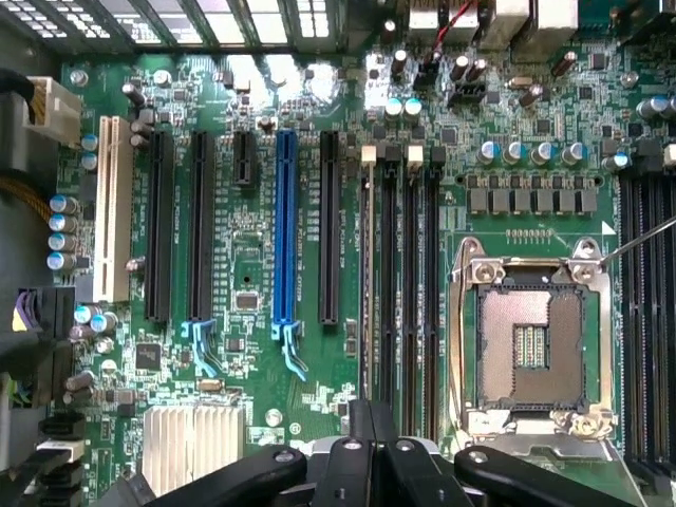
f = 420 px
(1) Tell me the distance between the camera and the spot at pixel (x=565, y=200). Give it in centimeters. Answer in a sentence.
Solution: It's about 19.4 cm away.
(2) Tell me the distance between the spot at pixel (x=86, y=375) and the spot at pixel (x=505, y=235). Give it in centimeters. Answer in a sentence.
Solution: It's about 21.2 cm.
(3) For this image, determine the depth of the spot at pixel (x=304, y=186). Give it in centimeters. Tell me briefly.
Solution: 20.2 cm, roughly.
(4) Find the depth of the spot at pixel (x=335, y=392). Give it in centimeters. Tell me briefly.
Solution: Somewhere near 19.8 cm.
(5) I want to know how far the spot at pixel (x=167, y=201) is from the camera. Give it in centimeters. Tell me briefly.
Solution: Somewhere near 20.0 cm.
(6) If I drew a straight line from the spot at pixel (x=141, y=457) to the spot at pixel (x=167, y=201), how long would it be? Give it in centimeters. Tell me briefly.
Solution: 12.4 cm
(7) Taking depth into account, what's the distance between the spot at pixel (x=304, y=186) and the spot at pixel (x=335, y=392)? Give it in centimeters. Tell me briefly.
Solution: About 10.0 cm, straight-line.
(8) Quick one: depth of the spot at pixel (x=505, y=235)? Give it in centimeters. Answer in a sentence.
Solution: The camera is 19.9 cm from the spot at pixel (x=505, y=235).
